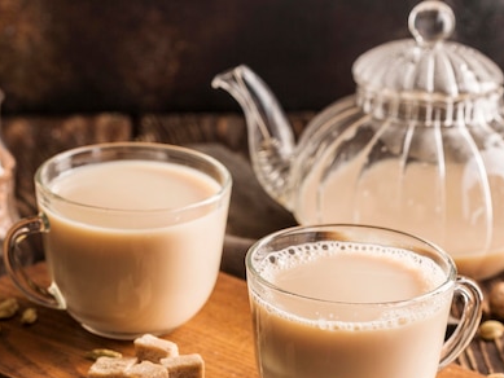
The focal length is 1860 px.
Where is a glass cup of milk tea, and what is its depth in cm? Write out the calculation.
Pixel: (355, 324)
Edge pixels: (254, 329), (480, 316)
Size in the image = sqrt((480 - 254)^2 + (329 - 316)^2) = 226 px
True size ≈ 9.6 cm
Distance = focal length * true size / size in the image = 1860 * 9.6 / 226 = 79.0 cm
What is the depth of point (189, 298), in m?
0.89
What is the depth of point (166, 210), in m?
0.85
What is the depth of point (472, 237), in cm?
97.4
